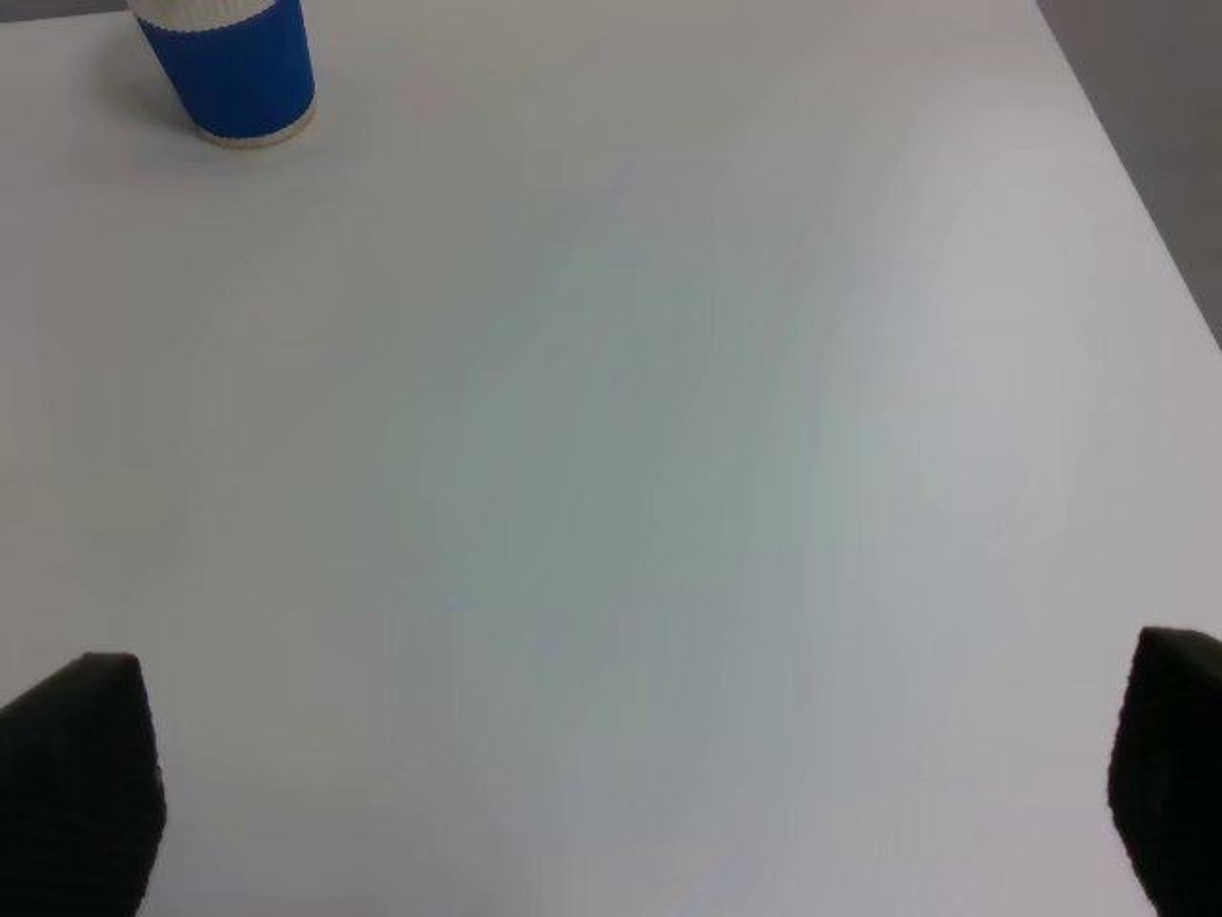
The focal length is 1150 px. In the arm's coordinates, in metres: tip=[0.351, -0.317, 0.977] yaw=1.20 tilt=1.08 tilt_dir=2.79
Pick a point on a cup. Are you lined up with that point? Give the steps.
Cup: at (224, 65)
Spot straight below the gripper: below the picture
Offset right in the picture ≈ -0.165 m
Offset up in the picture ≈ 0.372 m
Picture right, in the arm's axes = (cos(yaw), sin(yaw)) = (cos(1.20), sin(1.20)) = (0.362, 0.932)
Picture up, in the arm's axes = (-sin(yaw), cos(yaw)) = (-0.932, 0.362)
Move = offset right * picture right + offset up * picture up = -0.165 * (0.362, 0.932) + 0.372 * (-0.932, 0.362) = (-0.406, -0.019) m
Target = tip + move = (0.351, -0.317) + (-0.406, -0.019) = (-0.055, -0.336) m
Distance to move = sqrt((-0.406)^2 + (-0.019)^2) = 0.406 m
Lined up (within 0.02 m)? 0.406 >= 0.02, so no
